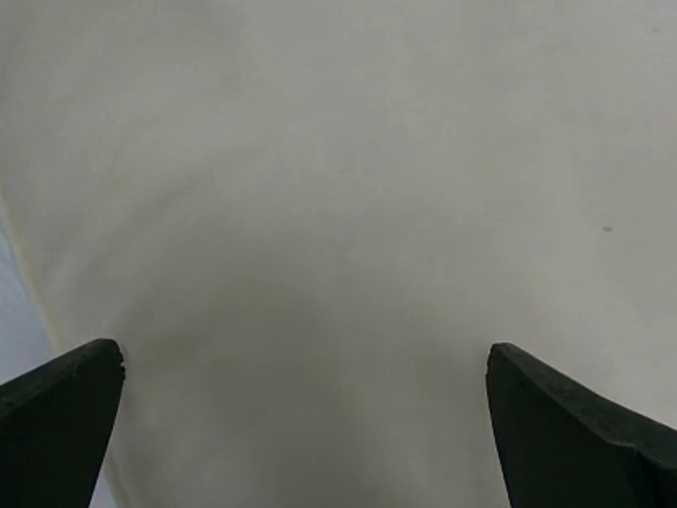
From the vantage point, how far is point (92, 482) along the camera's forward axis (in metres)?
0.123

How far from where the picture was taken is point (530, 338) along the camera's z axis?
174 millimetres

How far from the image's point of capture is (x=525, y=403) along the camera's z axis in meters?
0.115

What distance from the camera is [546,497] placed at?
104mm

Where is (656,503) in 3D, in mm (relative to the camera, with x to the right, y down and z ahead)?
(36, 28, 69)

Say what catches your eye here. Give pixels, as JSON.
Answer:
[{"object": "plain cream pillow", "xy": [328, 213]}]

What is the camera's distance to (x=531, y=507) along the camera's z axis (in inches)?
4.36

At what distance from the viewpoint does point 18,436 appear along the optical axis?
0.094 meters

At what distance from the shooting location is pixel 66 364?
0.381 ft

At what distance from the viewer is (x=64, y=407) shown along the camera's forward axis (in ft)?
0.364
